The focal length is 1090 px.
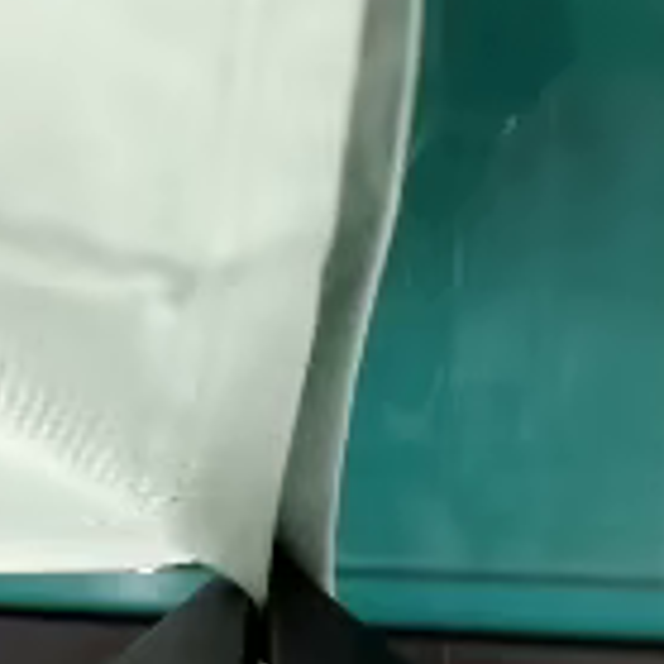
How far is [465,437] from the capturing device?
0.855 ft

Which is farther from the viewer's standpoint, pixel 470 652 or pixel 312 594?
pixel 470 652

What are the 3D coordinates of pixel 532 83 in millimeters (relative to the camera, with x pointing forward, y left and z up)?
(216, -37, 46)

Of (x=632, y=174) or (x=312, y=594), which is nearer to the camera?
(x=312, y=594)

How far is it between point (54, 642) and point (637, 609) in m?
0.160

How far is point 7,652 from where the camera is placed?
0.313m

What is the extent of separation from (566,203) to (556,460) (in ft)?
0.209

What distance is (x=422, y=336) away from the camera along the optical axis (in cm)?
25.2

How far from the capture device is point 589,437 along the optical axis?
0.255m

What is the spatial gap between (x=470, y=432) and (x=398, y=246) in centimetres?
5.1

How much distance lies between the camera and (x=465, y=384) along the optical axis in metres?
0.253

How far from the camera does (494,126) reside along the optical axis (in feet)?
0.725

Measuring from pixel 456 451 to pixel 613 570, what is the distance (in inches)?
1.98

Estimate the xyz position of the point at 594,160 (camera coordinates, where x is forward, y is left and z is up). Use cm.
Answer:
(22.3, -5.0, 3.3)

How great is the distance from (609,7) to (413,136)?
41 millimetres

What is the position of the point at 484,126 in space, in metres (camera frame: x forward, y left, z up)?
(0.221, -0.029, 0.039)

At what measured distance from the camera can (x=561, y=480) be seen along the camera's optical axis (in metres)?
0.261

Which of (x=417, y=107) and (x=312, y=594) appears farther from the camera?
(x=417, y=107)

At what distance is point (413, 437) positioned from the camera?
26.2 centimetres

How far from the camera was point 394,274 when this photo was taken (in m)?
0.239

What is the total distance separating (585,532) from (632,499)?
0.014 meters
